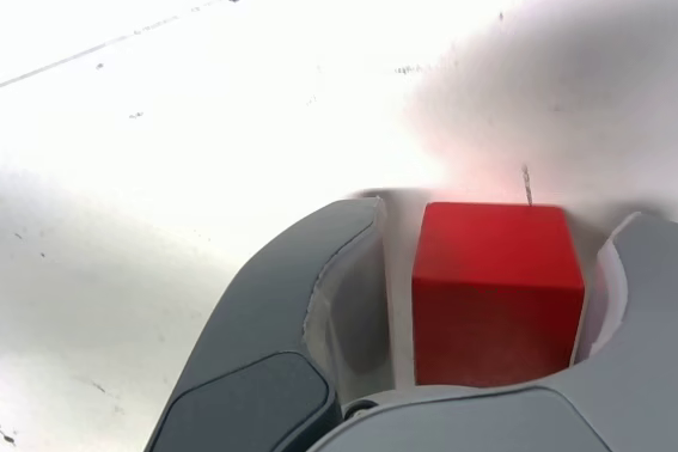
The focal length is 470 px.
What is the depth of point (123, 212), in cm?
16.9
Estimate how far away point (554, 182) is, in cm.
13.2
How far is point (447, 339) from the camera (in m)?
0.119
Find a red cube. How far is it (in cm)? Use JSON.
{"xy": [498, 286], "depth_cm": 10.8}
